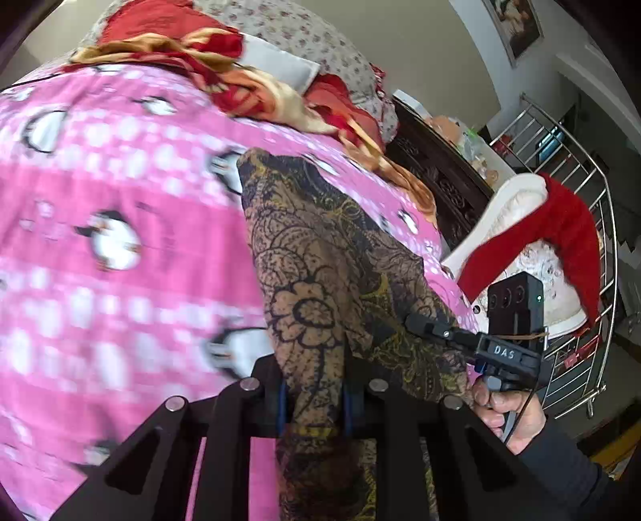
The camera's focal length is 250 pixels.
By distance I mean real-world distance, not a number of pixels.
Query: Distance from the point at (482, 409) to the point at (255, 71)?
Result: 487 mm.
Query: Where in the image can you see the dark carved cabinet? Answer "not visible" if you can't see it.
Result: (436, 168)
